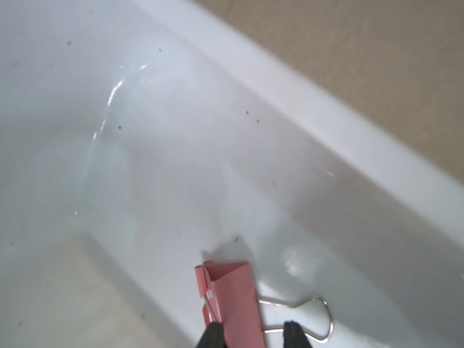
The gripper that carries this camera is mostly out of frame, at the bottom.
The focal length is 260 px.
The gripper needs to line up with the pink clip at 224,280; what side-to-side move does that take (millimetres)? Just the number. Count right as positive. -14
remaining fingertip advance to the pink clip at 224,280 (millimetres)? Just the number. 23
